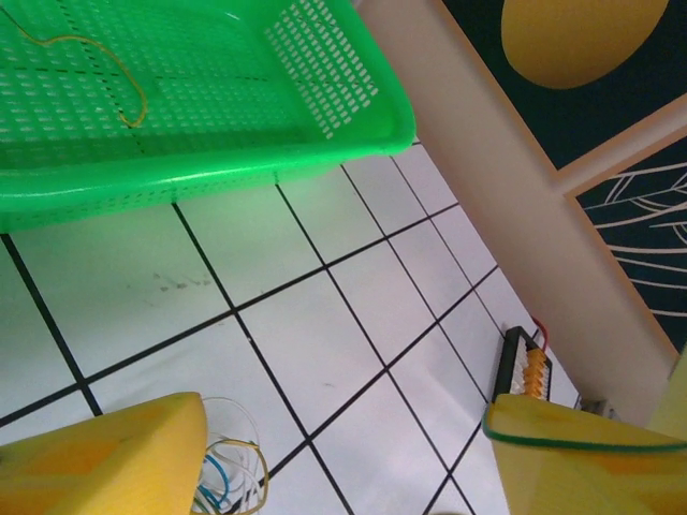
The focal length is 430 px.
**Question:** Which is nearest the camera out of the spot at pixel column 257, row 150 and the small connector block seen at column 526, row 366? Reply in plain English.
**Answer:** The spot at pixel column 257, row 150, by the look of it.

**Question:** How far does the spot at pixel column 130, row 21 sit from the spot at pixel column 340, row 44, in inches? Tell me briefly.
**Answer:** Around 7.1 in.

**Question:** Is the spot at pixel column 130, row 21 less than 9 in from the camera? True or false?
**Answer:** false

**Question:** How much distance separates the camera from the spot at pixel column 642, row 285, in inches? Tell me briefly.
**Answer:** Roughly 21.4 in.

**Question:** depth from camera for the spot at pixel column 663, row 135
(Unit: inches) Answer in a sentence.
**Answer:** The depth is 19.3 in.

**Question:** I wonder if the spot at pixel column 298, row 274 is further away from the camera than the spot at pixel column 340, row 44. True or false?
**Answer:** false

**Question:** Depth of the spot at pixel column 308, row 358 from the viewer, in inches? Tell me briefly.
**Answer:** Approximately 12.3 in.

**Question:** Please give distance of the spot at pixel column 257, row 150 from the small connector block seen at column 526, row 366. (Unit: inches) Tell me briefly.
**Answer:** Close to 15.3 in.

